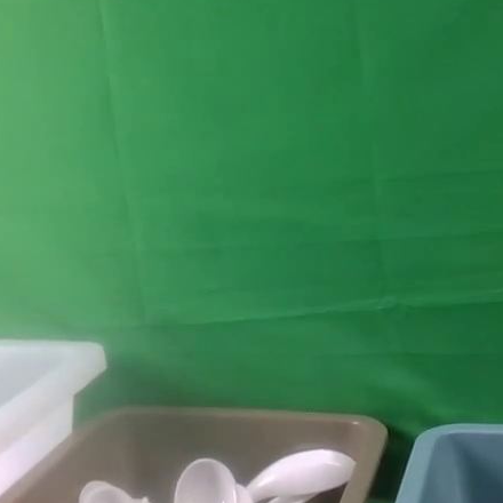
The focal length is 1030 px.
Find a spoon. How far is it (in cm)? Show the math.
Pixel: (206, 501)
Opposite edges: (174, 496), (237, 496)
Size in the image = 237 - 174 = 63 px
Real size ~ 4.0 cm
Distance = focal length * real size / size in the image = 1030 * 4.0 / 63 = 65.4 cm
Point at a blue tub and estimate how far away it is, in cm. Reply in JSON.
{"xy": [480, 484], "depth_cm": 71.5}
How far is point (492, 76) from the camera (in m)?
0.695
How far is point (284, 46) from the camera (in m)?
0.732
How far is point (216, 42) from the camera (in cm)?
74.6
